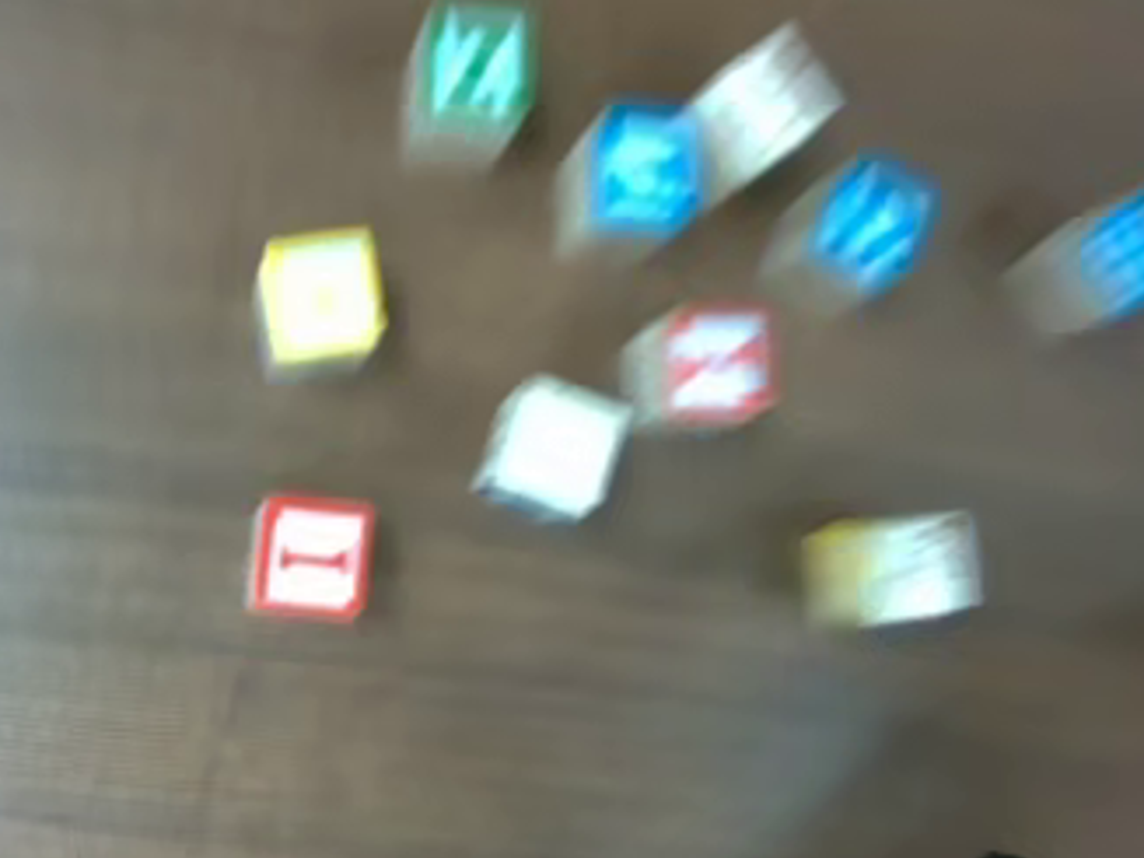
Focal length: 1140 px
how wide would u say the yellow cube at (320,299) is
around 1.3 inches
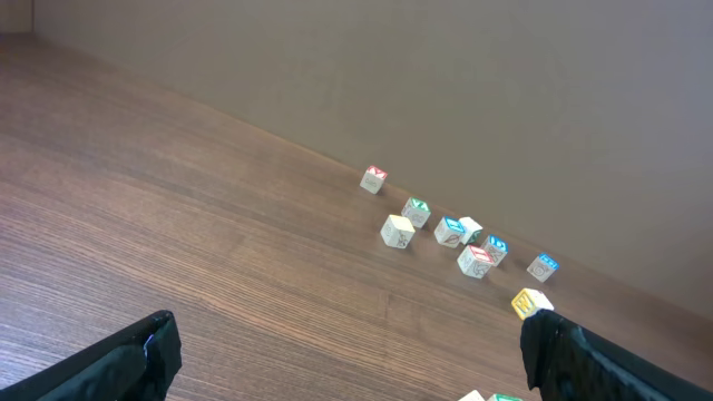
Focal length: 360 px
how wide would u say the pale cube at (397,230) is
around 1.5 inches
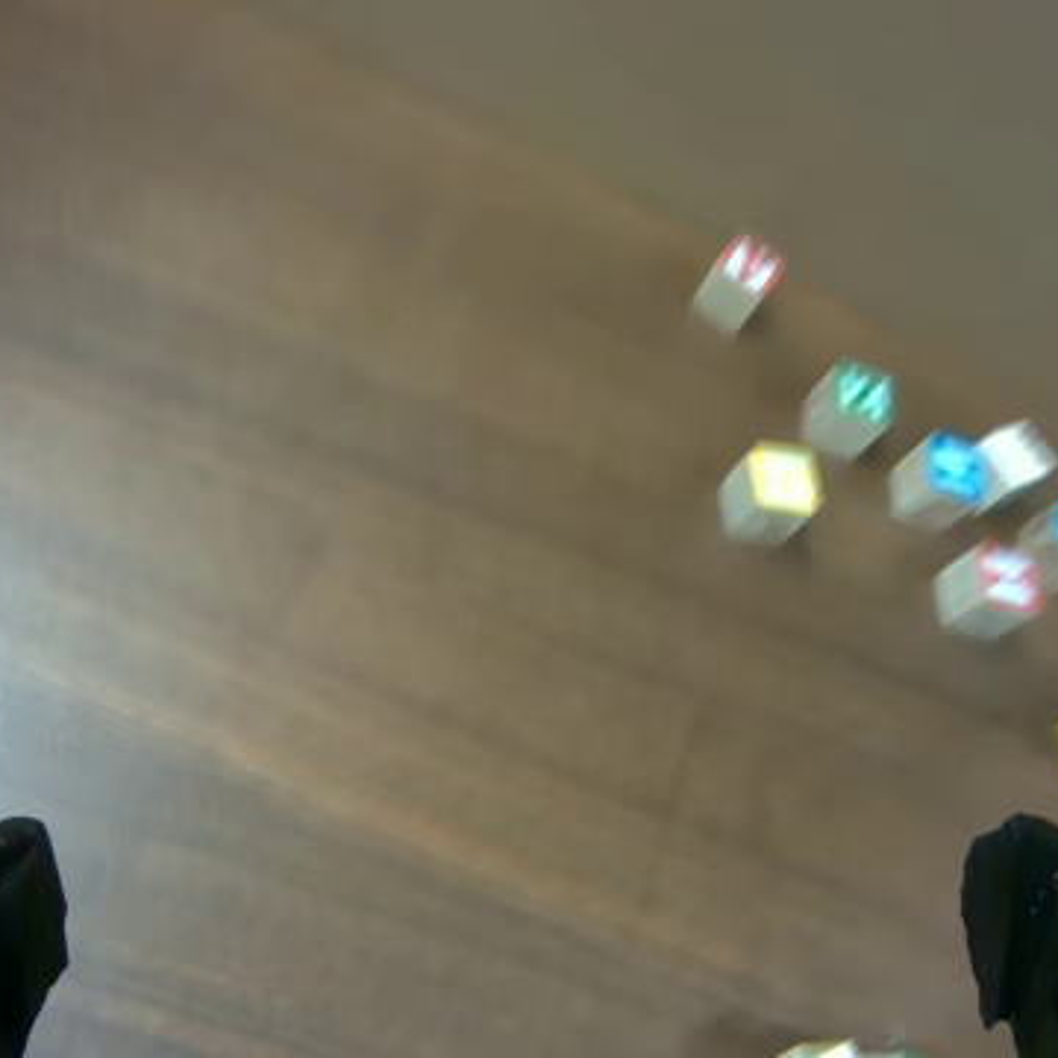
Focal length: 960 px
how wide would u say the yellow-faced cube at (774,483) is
around 1.7 inches
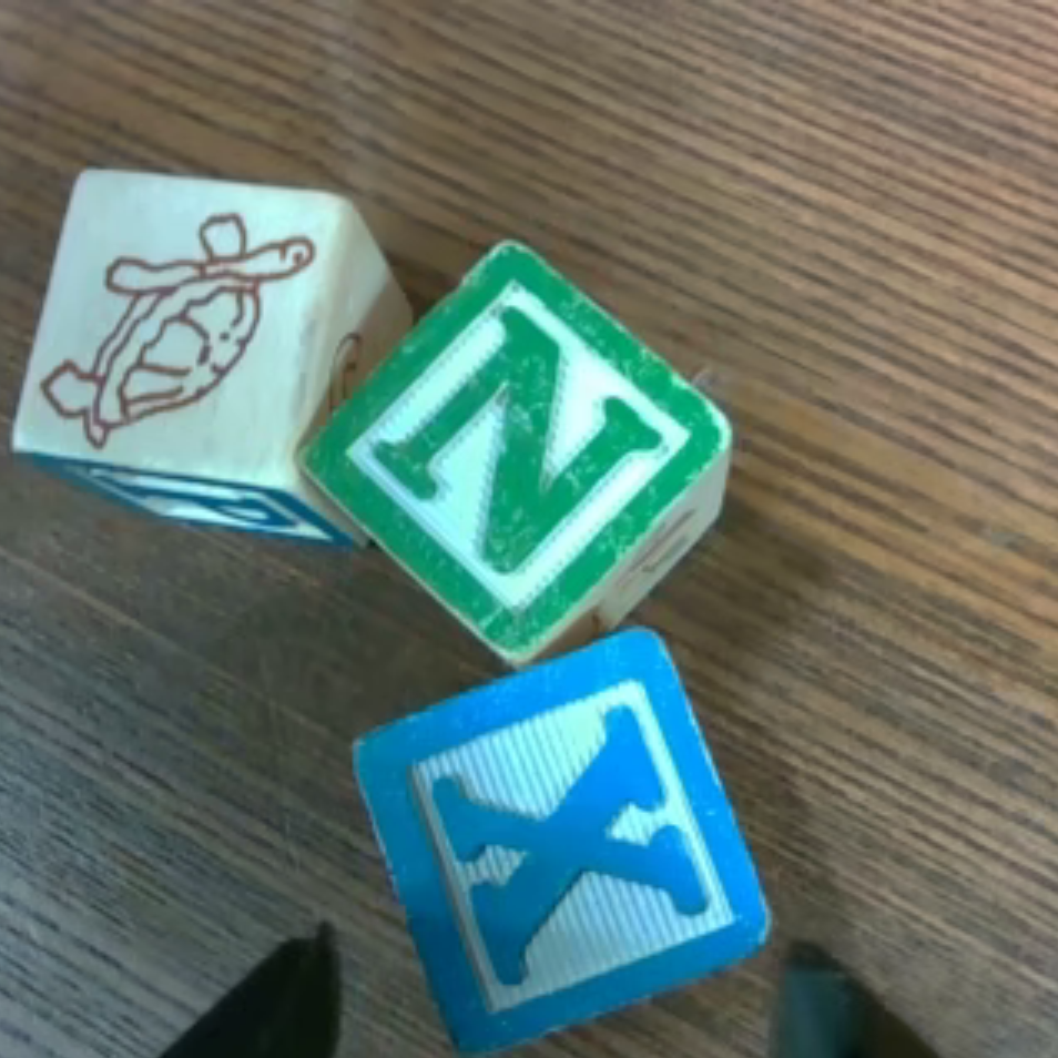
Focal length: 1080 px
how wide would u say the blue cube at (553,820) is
around 1.2 inches
